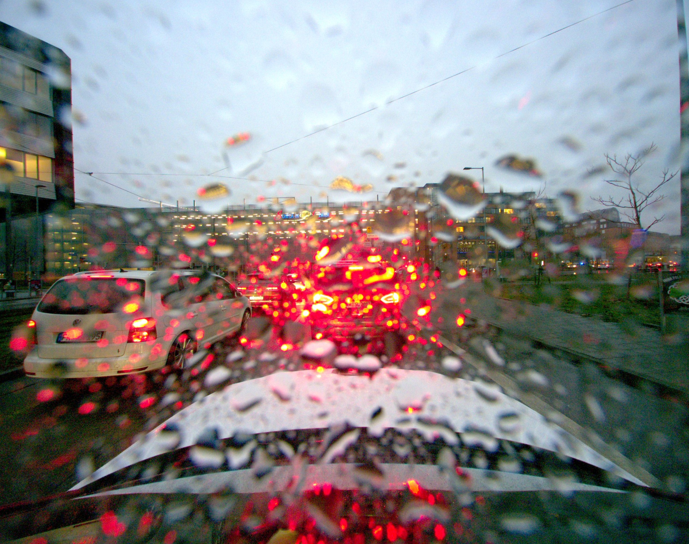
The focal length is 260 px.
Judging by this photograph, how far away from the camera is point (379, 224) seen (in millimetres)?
27208

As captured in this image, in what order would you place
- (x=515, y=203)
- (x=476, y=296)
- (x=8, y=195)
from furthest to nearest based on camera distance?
(x=8, y=195) > (x=515, y=203) > (x=476, y=296)

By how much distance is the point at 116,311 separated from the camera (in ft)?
11.1

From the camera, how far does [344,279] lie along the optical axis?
16.0ft

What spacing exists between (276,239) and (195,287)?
22327 mm

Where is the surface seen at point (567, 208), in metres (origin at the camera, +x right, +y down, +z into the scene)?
(11.75, -3.32, 13.90)

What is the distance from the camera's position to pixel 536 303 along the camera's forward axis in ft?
29.8

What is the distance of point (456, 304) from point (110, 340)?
10.2m

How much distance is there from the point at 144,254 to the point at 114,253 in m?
0.39

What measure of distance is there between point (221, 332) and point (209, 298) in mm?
810

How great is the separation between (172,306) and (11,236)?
27.1m

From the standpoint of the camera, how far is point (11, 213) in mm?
18978

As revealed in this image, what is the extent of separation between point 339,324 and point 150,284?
2940 millimetres

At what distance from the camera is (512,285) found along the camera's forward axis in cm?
1648

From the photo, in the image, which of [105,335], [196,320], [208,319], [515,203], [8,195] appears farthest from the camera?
[8,195]

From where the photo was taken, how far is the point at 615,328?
567cm

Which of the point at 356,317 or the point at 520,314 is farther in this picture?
the point at 520,314

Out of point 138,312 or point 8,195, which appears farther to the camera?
point 8,195

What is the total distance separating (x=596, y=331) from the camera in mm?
5487

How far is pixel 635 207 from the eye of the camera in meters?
8.43

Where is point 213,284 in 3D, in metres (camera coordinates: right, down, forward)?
(-2.80, 0.27, 5.29)

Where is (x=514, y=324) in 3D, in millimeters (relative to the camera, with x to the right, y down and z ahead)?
(4201, 1361, 6563)

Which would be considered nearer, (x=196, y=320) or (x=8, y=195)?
(x=196, y=320)
